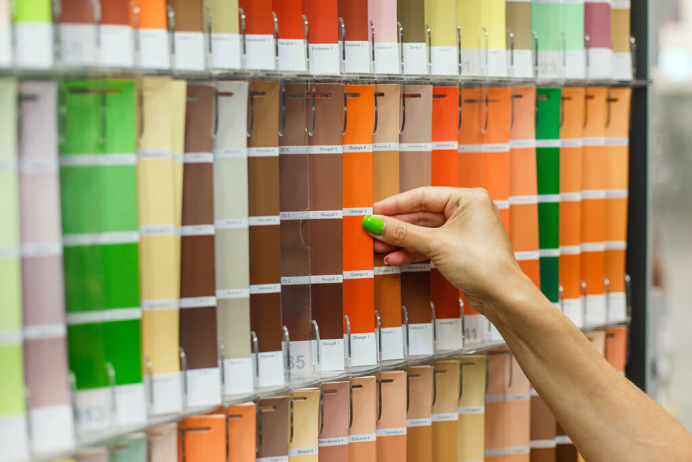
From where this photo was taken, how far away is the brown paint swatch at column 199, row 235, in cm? 59.8cm
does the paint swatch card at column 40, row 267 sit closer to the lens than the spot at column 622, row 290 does yes
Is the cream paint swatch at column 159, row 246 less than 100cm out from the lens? yes
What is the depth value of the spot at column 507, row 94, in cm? 71.0cm
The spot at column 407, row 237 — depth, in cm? 65.4cm
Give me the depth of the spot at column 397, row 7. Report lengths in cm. 66.4cm
